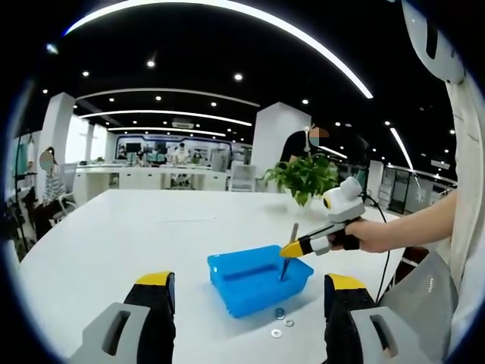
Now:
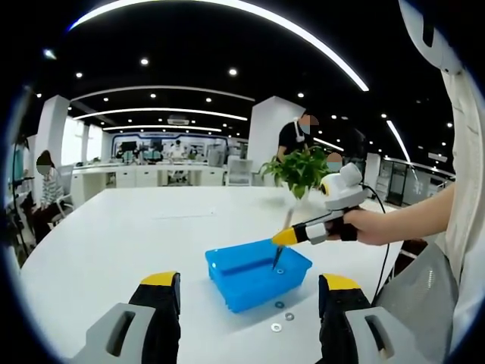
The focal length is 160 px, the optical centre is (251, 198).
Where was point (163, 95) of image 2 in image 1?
[168, 97]
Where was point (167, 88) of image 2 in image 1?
[172, 91]
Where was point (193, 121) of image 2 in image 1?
[198, 125]
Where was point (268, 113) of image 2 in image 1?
[273, 119]
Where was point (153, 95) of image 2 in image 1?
[158, 98]
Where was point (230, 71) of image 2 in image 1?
[235, 76]
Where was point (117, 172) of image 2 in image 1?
[121, 173]
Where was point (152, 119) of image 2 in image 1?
[157, 121]
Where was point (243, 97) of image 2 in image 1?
[248, 102]
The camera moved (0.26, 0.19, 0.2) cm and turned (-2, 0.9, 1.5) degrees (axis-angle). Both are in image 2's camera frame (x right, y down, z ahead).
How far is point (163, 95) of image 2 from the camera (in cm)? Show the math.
Same point in image 1: (168, 97)
Lens distortion: too large to triangulate
Depth ≈ 309.3 cm
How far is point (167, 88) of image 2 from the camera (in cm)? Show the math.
Same point in image 1: (172, 91)
Lens distortion: too large to triangulate
Depth ≈ 272.6 cm
